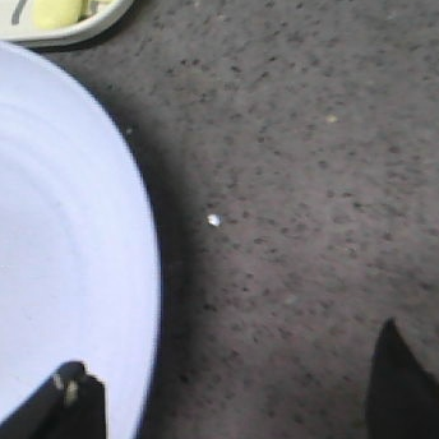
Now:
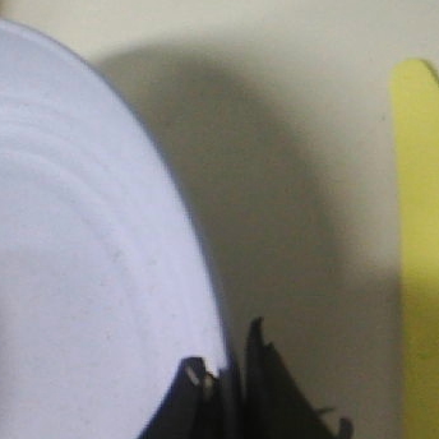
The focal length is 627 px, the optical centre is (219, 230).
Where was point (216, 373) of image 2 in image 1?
on the gripper
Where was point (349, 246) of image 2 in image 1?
out of view
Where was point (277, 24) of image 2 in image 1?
out of view
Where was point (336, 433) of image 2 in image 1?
out of view
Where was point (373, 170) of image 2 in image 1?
out of view
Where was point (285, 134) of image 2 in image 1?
out of view
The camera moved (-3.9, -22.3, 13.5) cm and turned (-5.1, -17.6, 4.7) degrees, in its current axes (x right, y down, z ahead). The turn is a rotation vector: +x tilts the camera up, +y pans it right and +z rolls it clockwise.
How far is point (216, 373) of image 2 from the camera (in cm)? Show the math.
Match in image 1: it moves with the camera, so can't triangulate
Depth ≈ 10.5 cm
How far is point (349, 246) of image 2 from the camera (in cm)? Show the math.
Match in image 1: out of view, so can't triangulate
Depth ≈ 17.3 cm
